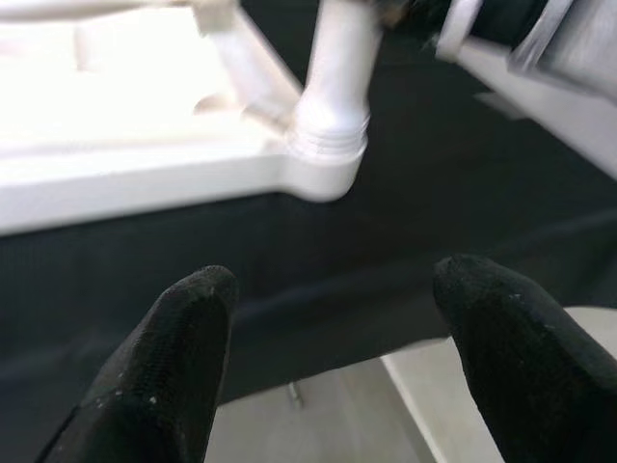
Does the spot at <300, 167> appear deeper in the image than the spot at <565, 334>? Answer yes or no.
Yes
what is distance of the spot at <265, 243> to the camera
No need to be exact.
9 in
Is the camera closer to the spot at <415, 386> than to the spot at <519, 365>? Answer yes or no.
No
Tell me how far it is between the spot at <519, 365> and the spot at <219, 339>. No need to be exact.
2 in
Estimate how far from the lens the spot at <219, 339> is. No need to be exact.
3 in
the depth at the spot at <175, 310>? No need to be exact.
3 in
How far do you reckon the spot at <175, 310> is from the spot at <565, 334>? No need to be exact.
3 in
